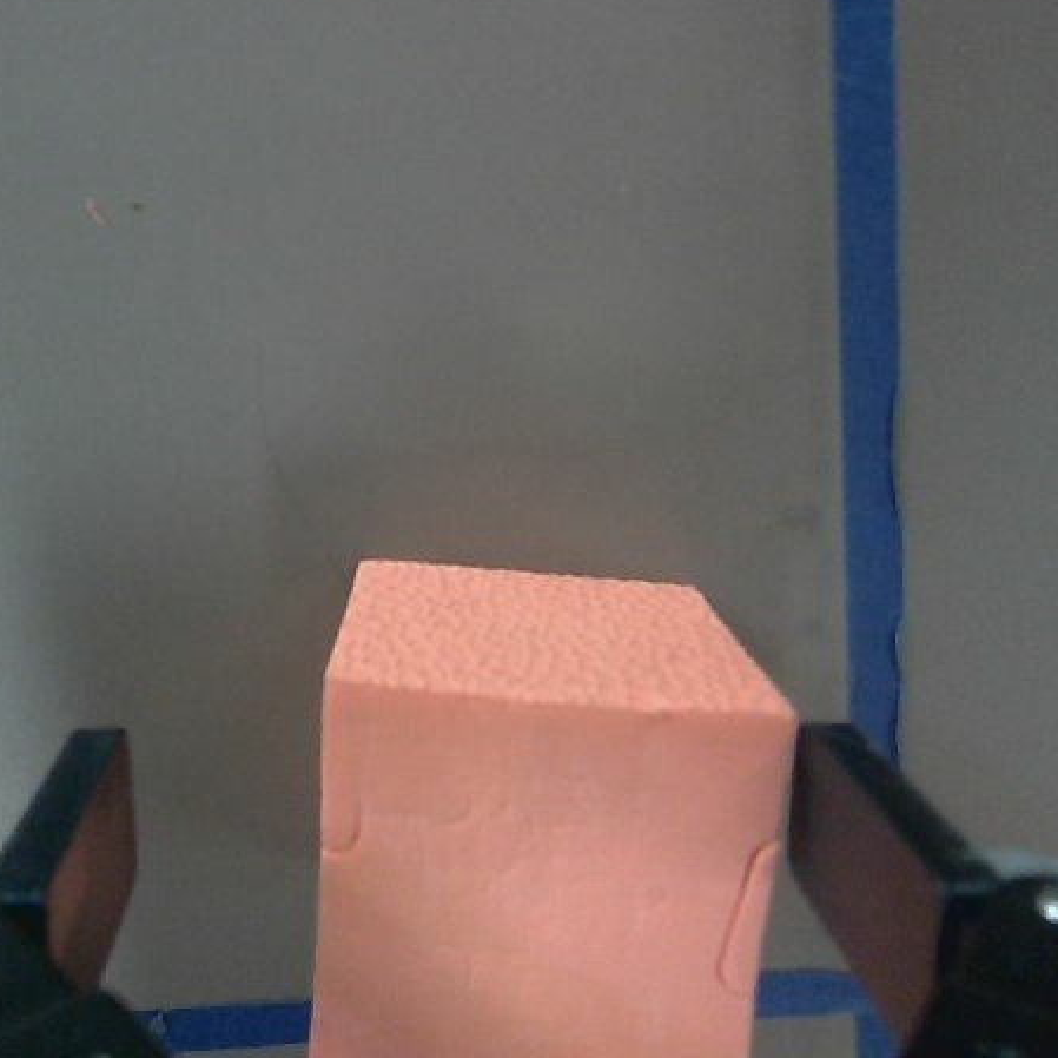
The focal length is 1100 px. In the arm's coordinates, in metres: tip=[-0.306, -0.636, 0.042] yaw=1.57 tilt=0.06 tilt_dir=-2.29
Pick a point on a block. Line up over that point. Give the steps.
Block: at (550, 847)
Going straight down, the gripper lands at: (459, 756)
Error right in the picture ≈ 0.012 m
Error up in the picture ≈ -0.004 m
Picture right, in the arm's axes = (cos(yaw), sin(yaw)) = (cos(1.57), sin(1.57)) = (0.001, 1.000)
Picture up, in the arm's axes = (-sin(yaw), cos(yaw)) = (-1.000, 0.001)
Move = error right × picture right + error up × picture up = 0.012 × (0.001, 1.000) + (-0.004) × (-1.000, 0.001) = (0.004, 0.012) m
Target = tip + move = (-0.306, -0.636) + (0.004, 0.012) = (-0.302, -0.624) m
Distance to move = √(0.004² + 0.012²) = 0.013 m
Already lined up (within 0.02 m)? 0.013 < 0.02, so yes
